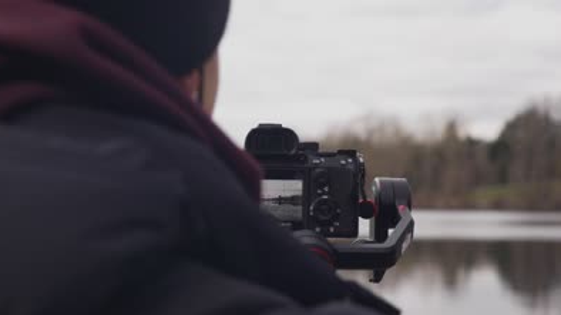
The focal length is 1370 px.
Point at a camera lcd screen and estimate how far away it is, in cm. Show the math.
Location: (284, 198)
Edge pixels: (266, 180), (302, 220)
Size in pixels = sqrt((302 - 266)**2 + (220 - 180)**2) = 54 px
Actual size ~ 4.4 cm
Distance = focal length * actual size / size in pixels = 1370 * 4.4 / 54 = 111.6 cm
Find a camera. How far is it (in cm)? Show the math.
Location: (332, 198)
Edge pixels: (247, 137), (405, 250)
Size in pixels = sqrt((405 - 247)**2 + (250 - 137)**2) = 194 px
Actual size ~ 16.0 cm
Distance = focal length * actual size / size in pixels = 1370 * 16.0 / 194 = 113.0 cm
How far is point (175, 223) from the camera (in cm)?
61.0
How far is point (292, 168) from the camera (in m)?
1.135
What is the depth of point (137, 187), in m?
0.602
